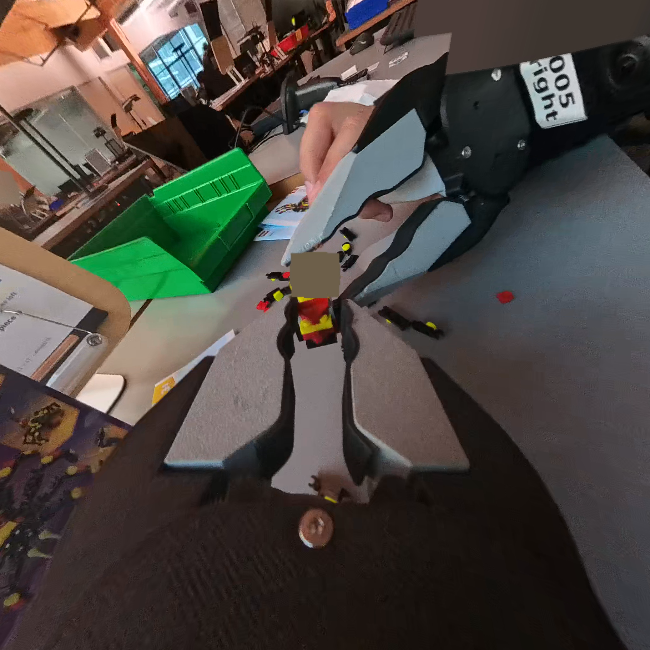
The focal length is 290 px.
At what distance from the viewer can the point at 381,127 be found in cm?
14.3

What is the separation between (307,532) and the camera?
0.167ft

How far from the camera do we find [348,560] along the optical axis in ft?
0.150

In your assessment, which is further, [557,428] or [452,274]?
[452,274]

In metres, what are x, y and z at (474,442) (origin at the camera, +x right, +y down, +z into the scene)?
(0.035, 0.028, 0.069)

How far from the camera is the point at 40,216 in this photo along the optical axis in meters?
4.462

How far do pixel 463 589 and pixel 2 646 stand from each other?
27.1 centimetres

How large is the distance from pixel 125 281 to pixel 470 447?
511 mm

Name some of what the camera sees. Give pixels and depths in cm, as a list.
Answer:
- red-and-yellow brick model [316, 321]: 14.5 cm
- green bin [184, 229]: 59.3 cm
- purple box [25, 485]: 17.4 cm
- grey tabletop [533, 355]: 16.3 cm

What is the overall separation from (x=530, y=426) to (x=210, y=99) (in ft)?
13.909

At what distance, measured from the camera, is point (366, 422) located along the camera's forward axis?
0.073m

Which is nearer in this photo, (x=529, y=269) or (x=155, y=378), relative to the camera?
(x=529, y=269)

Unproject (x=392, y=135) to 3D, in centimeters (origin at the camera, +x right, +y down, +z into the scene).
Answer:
(3.3, -9.5, 14.5)

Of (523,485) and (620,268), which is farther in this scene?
(620,268)

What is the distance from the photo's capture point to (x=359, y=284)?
0.162m

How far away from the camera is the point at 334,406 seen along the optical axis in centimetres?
19.6

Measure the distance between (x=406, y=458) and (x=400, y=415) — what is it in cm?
1.2

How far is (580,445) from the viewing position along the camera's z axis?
0.130 metres
